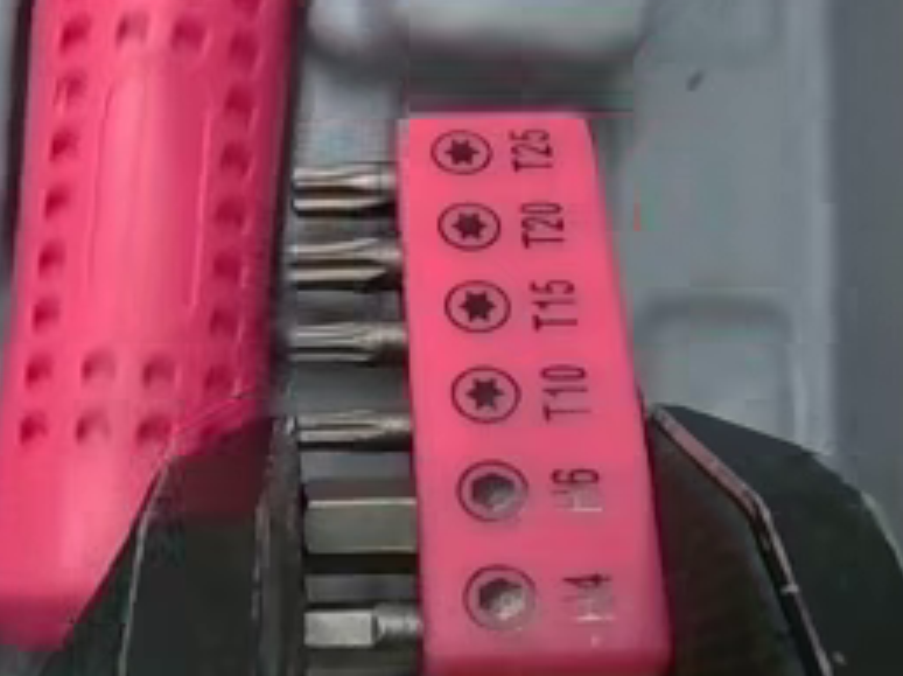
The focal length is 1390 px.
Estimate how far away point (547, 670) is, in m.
0.086
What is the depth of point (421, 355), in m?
0.097
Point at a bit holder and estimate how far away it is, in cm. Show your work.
Location: (516, 327)
Endpoints: (412, 418), (639, 408)
Apparent size = sqrt((639 - 412)^2 + (418 - 408)^2) = 227 px
Real size: about 1.5 cm
Depth = focal length * real size / apparent size = 1390 * 1.5 / 227 = 9.2 cm
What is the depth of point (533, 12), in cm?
10.6
